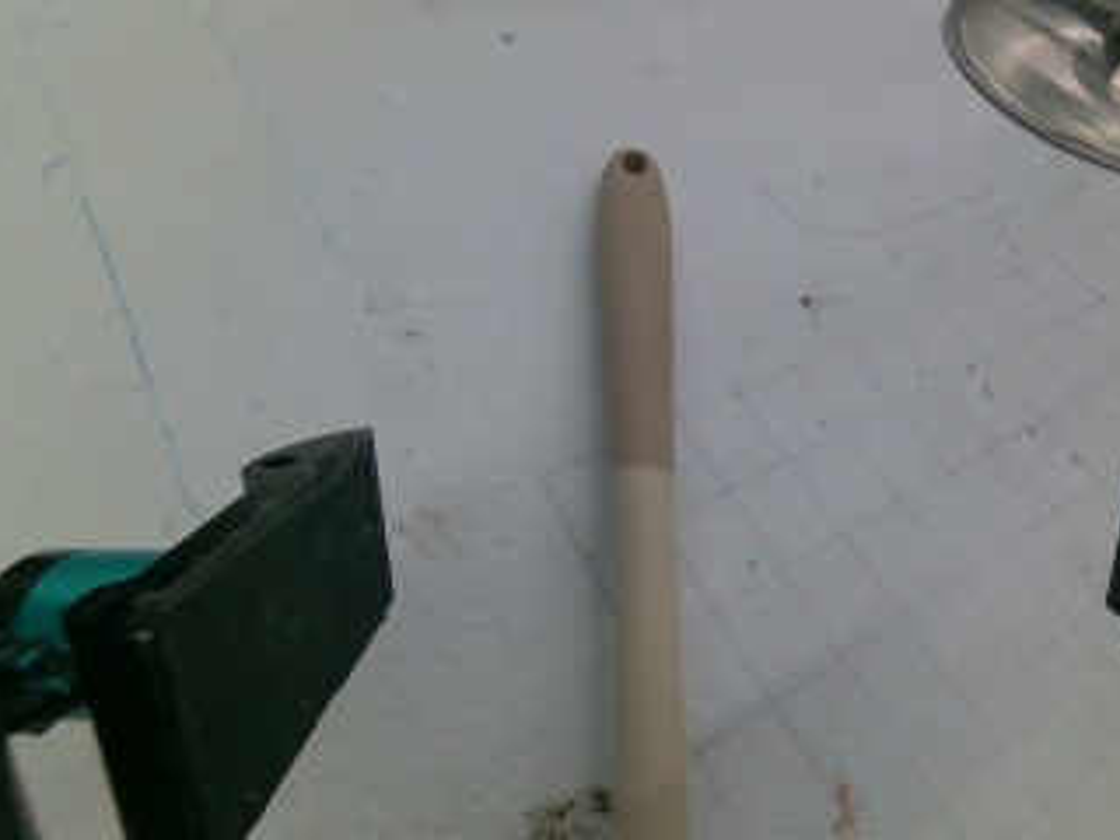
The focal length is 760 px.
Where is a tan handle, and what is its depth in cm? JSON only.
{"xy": [631, 194], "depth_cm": 23.2}
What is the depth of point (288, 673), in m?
0.073
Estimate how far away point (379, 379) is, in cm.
19.0
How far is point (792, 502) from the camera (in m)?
0.191
